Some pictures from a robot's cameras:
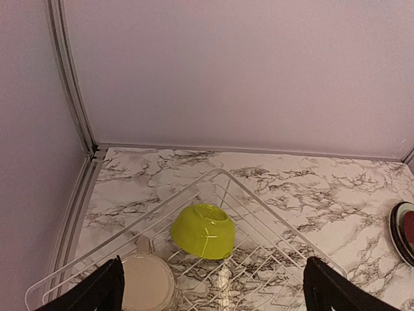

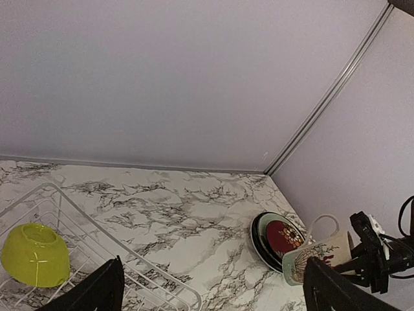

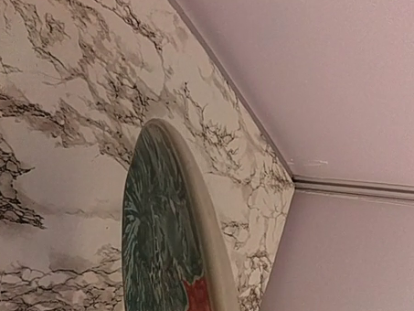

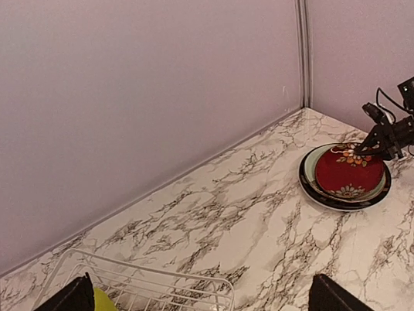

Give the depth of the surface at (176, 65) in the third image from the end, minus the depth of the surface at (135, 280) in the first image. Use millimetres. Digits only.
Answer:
247
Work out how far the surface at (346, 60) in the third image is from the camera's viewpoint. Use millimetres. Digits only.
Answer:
402
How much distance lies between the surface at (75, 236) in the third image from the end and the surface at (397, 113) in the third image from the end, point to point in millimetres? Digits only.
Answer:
985
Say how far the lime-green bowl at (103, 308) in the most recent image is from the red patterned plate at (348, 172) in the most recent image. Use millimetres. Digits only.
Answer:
555
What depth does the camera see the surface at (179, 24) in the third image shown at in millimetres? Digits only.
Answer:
408
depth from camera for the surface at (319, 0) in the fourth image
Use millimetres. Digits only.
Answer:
653
